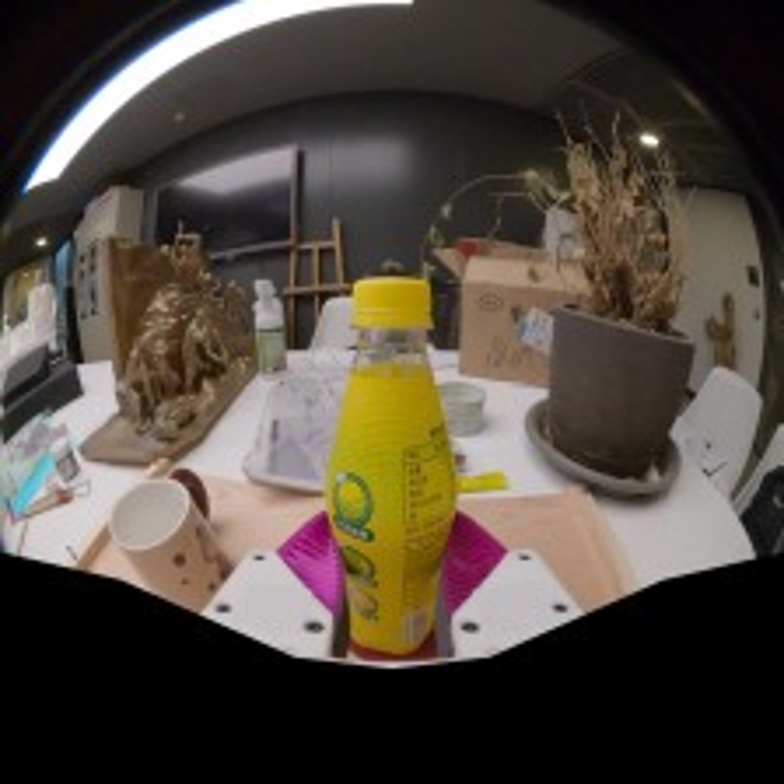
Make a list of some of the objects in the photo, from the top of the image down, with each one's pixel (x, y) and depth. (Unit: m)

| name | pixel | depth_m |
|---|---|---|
| black television | [236, 204] | 1.884 |
| wooden easel | [316, 288] | 2.154 |
| cardboard box | [498, 295] | 0.594 |
| white plastic bottle | [267, 306] | 0.628 |
| white chair | [334, 330] | 1.691 |
| bronze sculpture | [190, 351] | 0.483 |
| gray plant pot | [614, 393] | 0.273 |
| gray plant saucer | [533, 421] | 0.413 |
| white mug | [159, 526] | 0.188 |
| wooden tray | [568, 533] | 0.254 |

